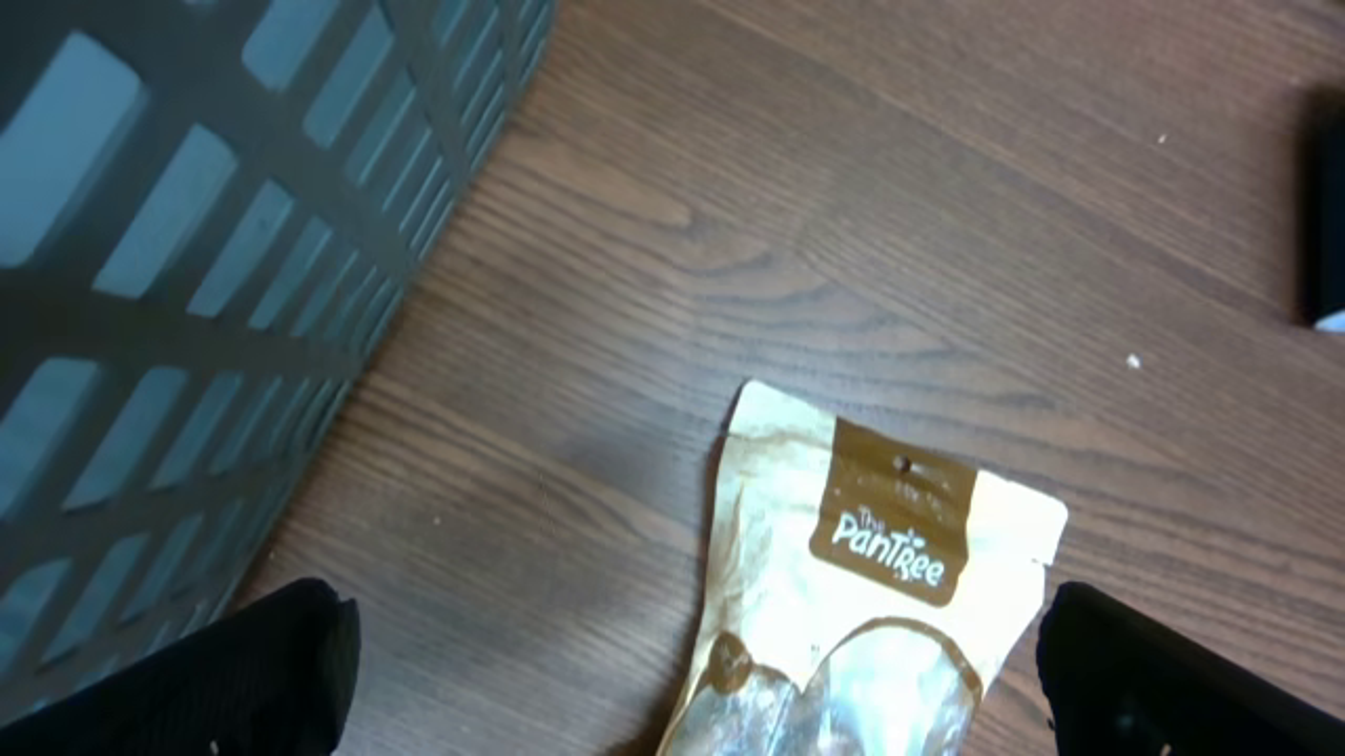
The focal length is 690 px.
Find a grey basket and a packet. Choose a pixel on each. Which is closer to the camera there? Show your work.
Grey basket: at (249, 137), depth ≈ 11.3 cm
Packet: at (885, 547), depth ≈ 27.7 cm
Compare the depths: 11.3 < 27.7
Answer: grey basket
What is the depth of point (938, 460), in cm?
30.0
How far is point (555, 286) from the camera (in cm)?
28.9
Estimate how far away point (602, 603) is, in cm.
28.3
